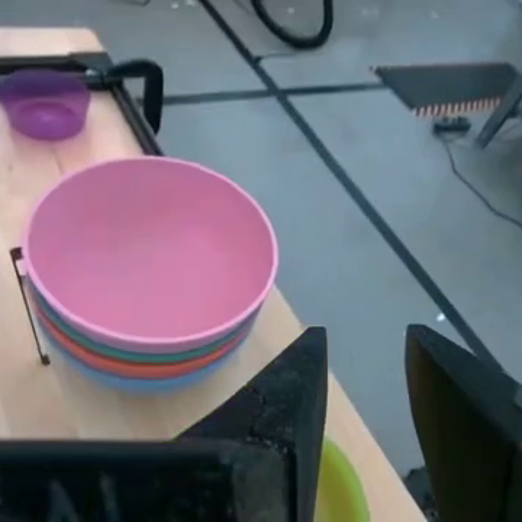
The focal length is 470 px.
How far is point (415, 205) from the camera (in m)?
2.238
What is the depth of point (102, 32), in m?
2.337
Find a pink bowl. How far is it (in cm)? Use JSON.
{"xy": [150, 245], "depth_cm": 34.0}
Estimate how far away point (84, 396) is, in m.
0.333
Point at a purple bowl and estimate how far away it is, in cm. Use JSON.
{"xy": [44, 96], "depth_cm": 69.3}
